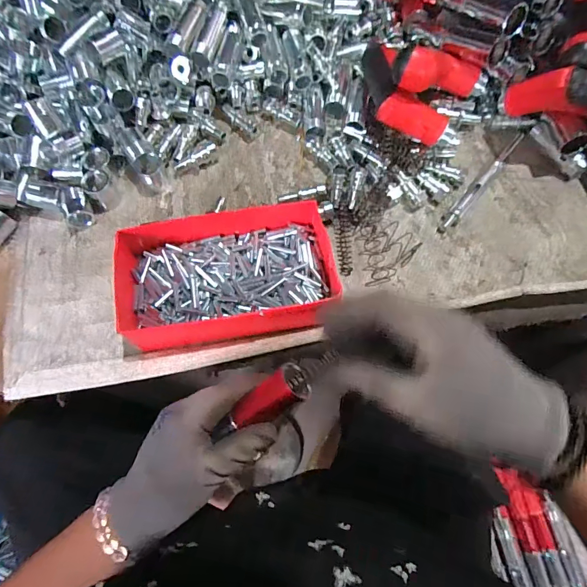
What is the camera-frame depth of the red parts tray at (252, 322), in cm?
37.2
